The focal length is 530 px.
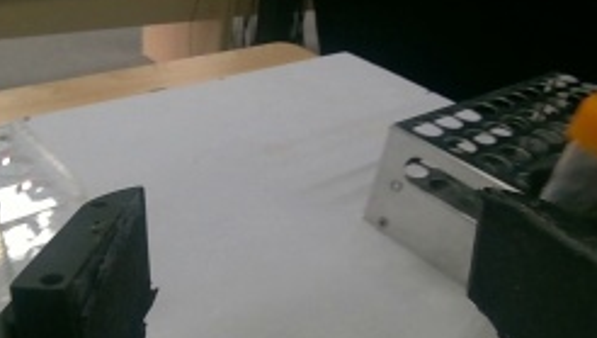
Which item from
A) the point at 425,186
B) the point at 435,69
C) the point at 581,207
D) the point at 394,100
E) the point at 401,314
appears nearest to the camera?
the point at 581,207

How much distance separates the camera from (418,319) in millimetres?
299

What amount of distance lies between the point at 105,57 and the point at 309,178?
2113 millimetres

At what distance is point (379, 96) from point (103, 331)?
0.522 m

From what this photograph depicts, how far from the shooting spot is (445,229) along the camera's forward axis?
1.079ft

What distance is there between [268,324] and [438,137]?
0.504 feet

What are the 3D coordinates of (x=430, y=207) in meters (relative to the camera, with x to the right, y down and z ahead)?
(0.081, 0.025, 0.333)

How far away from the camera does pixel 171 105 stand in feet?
1.547

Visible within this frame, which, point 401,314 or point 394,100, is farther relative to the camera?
point 394,100

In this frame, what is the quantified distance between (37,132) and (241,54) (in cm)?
32.1

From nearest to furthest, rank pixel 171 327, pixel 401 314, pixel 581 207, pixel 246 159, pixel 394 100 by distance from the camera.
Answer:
pixel 581 207 < pixel 171 327 < pixel 401 314 < pixel 246 159 < pixel 394 100

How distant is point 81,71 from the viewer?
210.0cm

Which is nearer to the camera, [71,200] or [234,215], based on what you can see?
[71,200]

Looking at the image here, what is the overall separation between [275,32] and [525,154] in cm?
134.9

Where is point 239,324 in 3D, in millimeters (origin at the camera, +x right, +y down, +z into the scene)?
(-31, 82, 270)

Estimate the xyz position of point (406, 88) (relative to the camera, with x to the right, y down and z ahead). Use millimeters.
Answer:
(118, -87, 605)

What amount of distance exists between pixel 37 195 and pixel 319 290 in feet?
0.531

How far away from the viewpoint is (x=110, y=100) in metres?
0.460

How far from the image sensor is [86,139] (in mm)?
400

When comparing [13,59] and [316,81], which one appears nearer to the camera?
[316,81]

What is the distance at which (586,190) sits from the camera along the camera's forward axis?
0.150 metres

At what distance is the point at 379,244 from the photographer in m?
0.354

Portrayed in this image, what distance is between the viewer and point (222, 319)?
271 mm
